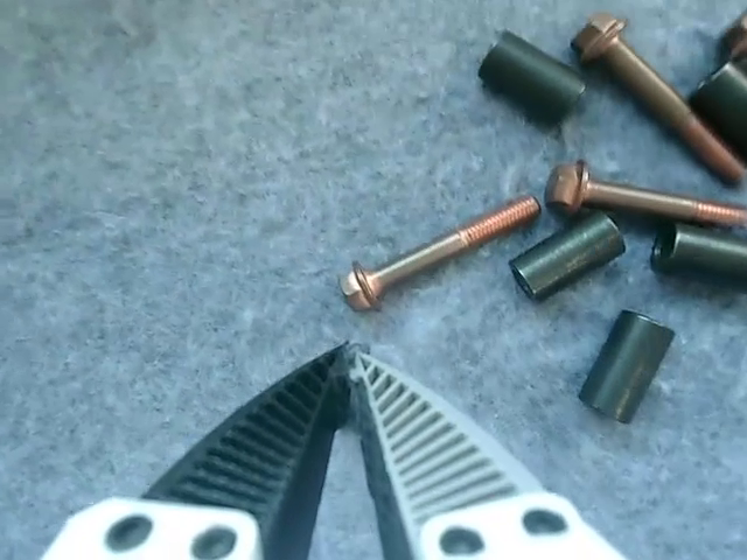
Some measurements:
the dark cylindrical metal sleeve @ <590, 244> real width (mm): 16
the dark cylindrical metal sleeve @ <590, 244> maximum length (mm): 35
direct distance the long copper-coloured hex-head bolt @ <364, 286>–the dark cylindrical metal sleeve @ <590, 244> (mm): 76
